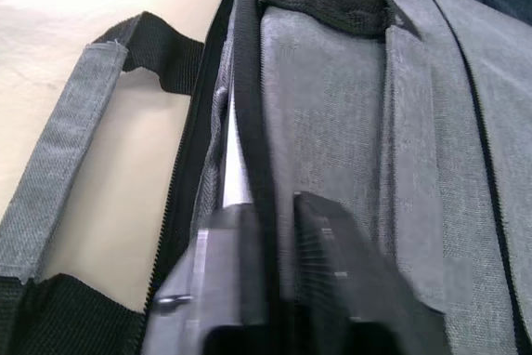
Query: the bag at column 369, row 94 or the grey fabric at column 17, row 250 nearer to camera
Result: Closer: the grey fabric
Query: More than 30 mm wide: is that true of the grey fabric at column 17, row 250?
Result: no
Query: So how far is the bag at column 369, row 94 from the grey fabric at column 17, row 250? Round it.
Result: roughly 12 cm
